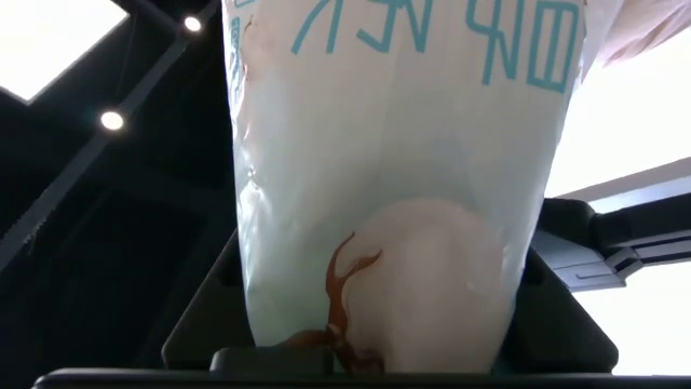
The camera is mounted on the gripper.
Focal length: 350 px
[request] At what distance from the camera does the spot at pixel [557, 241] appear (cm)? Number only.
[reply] 27.8
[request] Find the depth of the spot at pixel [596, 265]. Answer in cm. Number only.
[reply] 27.3
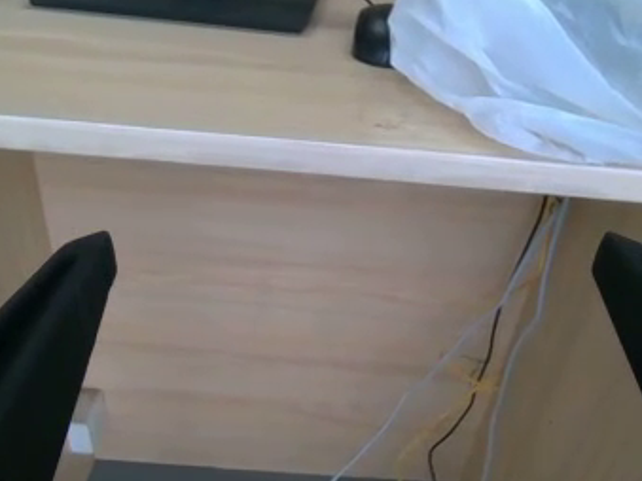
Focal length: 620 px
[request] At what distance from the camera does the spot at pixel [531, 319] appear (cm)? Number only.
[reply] 88.6
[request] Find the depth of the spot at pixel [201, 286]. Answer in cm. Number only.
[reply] 93.6
